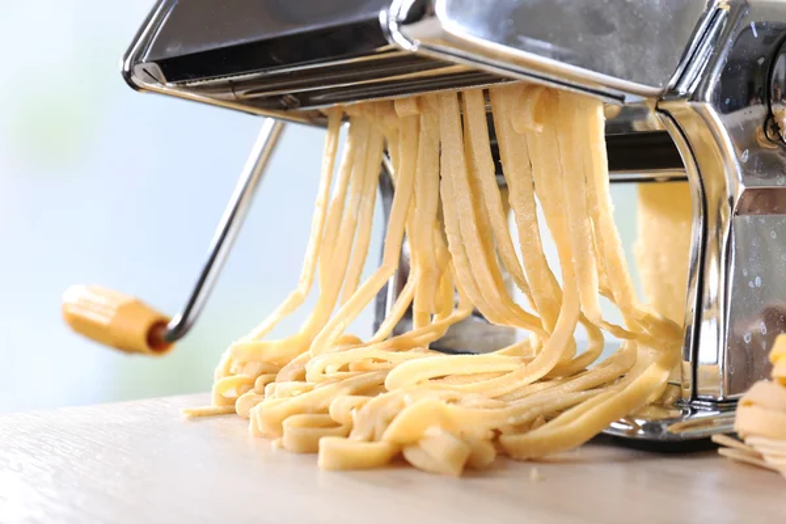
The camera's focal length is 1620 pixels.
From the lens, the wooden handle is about 79.8 centimeters away.
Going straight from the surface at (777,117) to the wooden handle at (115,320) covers 33.1 centimeters.
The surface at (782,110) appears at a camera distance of 70.9 centimeters.
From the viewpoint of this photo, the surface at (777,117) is 70.9 centimeters away.
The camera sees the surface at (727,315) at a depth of 69.7 centimeters.
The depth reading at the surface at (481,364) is 73.0 centimeters.
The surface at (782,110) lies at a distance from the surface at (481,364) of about 17.4 centimeters.
